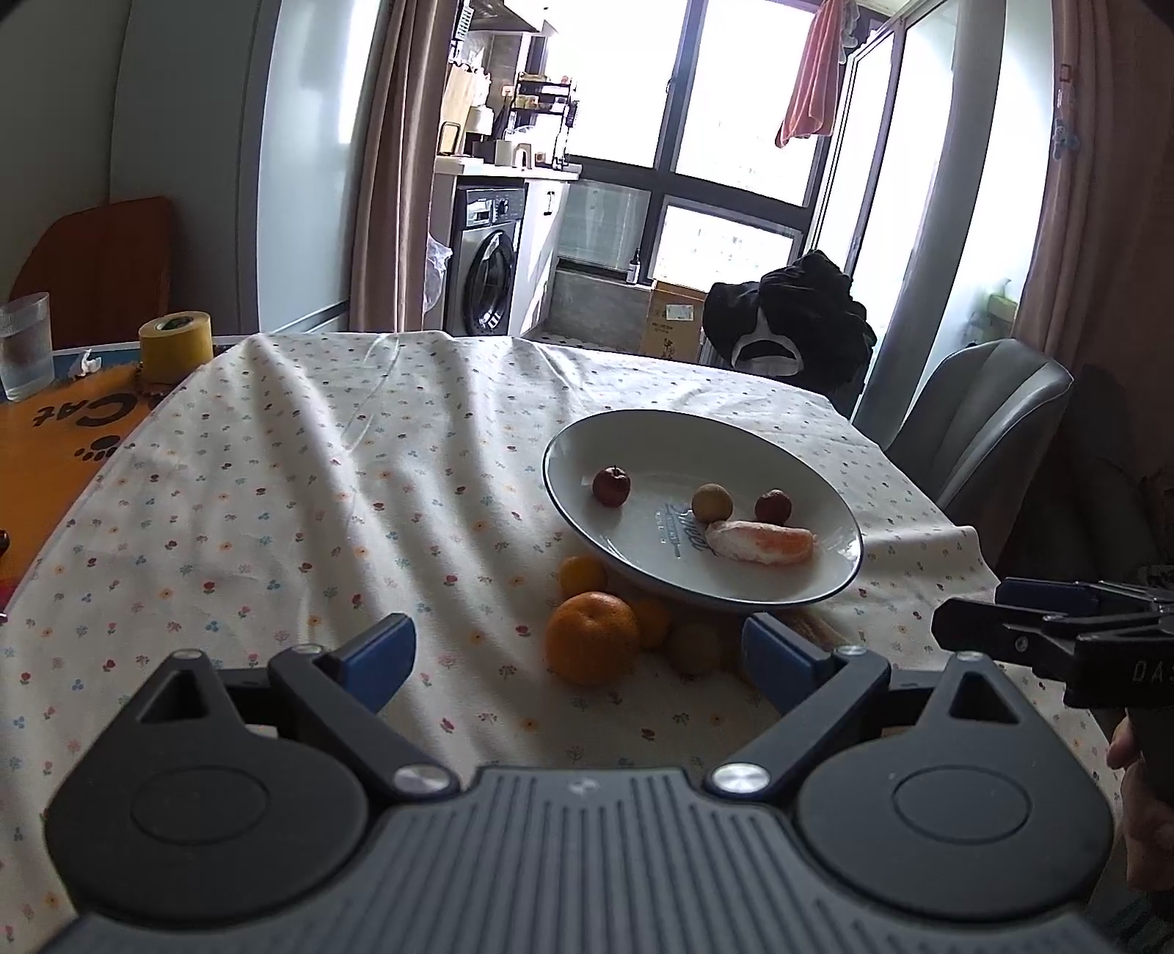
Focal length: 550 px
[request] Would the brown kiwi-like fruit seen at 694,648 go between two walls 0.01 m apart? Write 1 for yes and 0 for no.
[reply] 0
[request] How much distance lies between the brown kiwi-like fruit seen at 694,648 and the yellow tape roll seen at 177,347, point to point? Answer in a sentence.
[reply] The brown kiwi-like fruit seen at 694,648 and the yellow tape roll seen at 177,347 are 50.6 cm apart.
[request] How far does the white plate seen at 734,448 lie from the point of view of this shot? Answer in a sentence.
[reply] The white plate seen at 734,448 appears at a camera distance of 40.4 cm.
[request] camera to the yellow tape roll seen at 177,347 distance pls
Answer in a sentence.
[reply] The yellow tape roll seen at 177,347 sits 39.9 cm from the camera.
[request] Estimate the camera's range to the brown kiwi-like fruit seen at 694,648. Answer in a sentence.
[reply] The camera is separated from the brown kiwi-like fruit seen at 694,648 by 24.9 cm.
